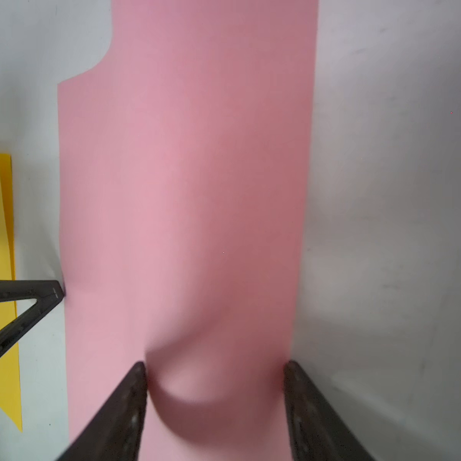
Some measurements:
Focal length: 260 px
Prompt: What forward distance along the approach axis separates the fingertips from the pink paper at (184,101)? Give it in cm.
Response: 3.7 centimeters more.

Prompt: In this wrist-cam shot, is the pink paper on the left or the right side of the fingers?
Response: For the pink paper, it's left.

